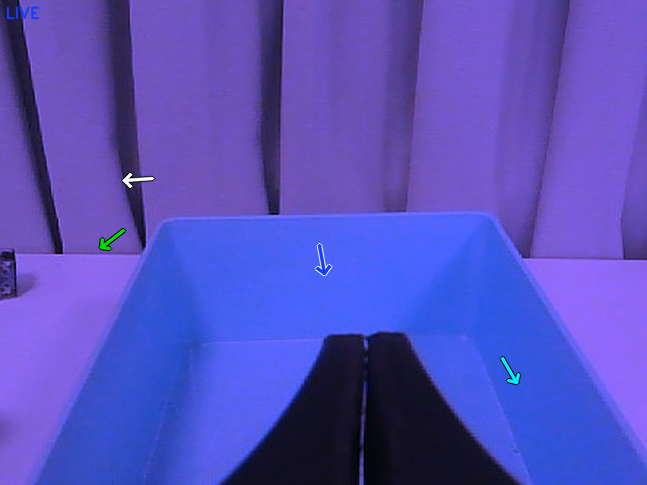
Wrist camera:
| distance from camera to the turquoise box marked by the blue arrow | 53 cm |
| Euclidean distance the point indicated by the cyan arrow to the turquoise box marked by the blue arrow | 16 cm |
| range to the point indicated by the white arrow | 66 cm |
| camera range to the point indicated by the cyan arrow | 43 cm |
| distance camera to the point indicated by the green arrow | 68 cm |
